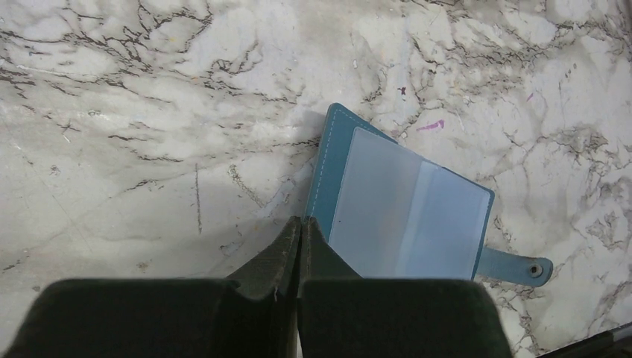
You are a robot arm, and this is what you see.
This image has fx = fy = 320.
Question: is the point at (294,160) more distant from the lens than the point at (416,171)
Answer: no

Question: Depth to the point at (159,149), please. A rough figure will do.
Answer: 14cm

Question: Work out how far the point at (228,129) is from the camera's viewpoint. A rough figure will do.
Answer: 16cm

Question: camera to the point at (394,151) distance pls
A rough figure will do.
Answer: 19cm

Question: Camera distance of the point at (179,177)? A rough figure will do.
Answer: 15cm

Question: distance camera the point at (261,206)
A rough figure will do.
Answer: 16cm

